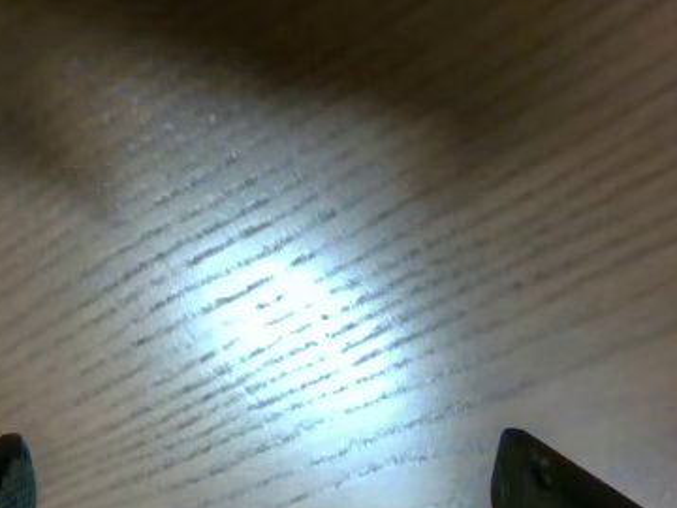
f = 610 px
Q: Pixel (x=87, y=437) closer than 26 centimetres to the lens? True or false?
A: True.
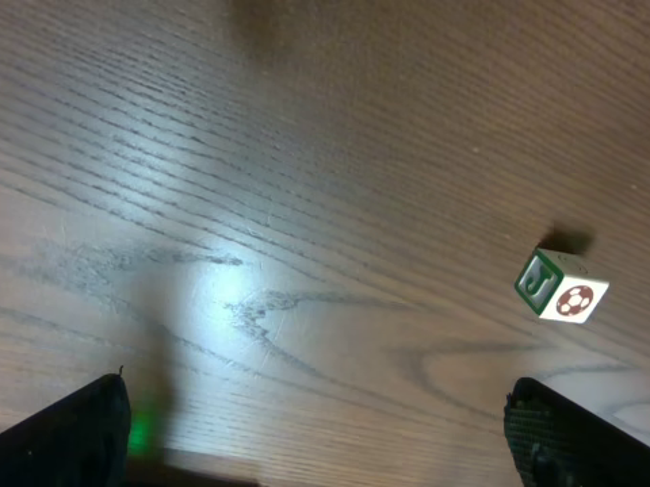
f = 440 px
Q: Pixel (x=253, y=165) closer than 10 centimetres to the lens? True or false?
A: False.
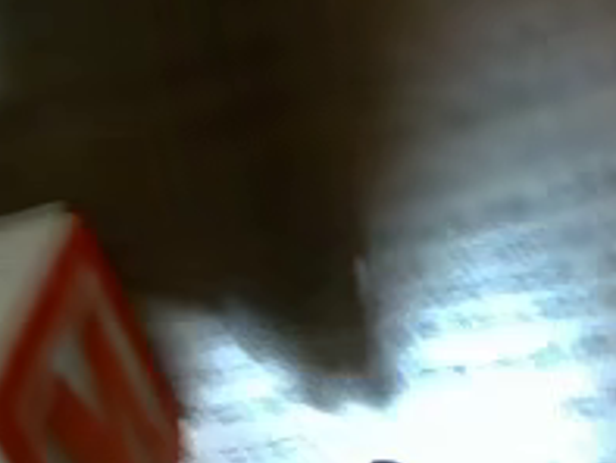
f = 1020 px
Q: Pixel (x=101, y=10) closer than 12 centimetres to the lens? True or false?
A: True.
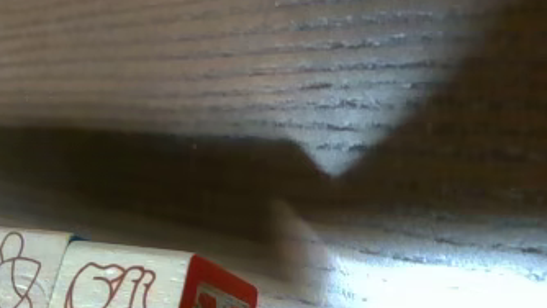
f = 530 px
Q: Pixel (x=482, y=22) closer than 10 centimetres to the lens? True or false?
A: True.
